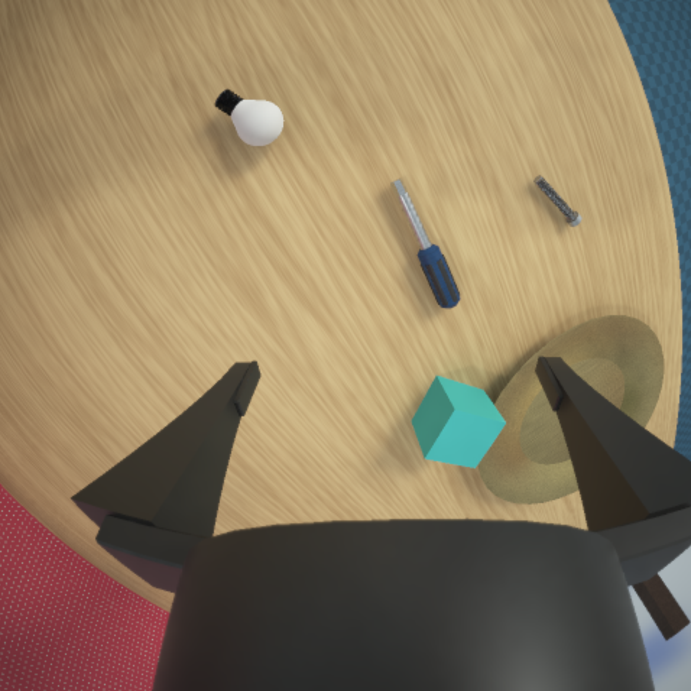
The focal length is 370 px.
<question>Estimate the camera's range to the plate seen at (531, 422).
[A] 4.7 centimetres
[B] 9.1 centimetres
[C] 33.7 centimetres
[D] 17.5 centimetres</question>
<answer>[C] 33.7 centimetres</answer>
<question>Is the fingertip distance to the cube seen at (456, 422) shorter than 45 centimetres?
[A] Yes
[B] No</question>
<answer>[A] Yes</answer>
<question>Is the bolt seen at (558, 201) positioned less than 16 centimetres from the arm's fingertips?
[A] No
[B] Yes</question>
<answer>[A] No</answer>
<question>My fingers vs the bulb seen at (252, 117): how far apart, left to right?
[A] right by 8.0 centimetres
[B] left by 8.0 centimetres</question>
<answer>[B] left by 8.0 centimetres</answer>
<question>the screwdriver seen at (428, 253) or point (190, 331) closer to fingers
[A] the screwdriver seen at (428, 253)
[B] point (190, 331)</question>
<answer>[A] the screwdriver seen at (428, 253)</answer>
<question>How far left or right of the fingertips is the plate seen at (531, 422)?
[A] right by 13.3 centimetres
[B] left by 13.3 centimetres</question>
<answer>[A] right by 13.3 centimetres</answer>
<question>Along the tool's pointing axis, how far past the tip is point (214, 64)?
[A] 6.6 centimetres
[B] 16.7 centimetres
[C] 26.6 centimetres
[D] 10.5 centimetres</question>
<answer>[B] 16.7 centimetres</answer>
